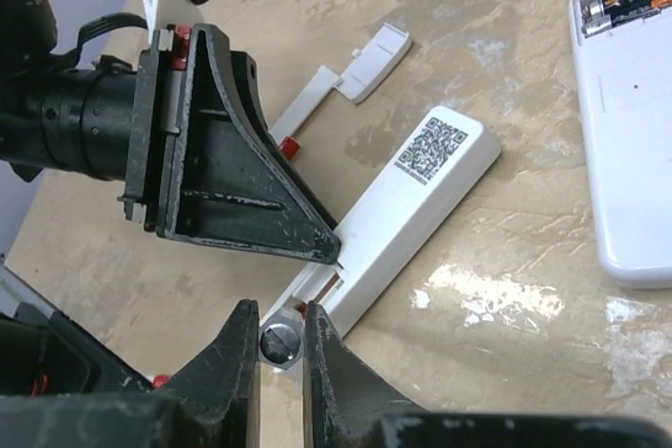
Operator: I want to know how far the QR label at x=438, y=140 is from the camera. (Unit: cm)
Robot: roughly 22.0 cm
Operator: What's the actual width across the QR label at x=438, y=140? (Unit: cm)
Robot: roughly 2.8 cm
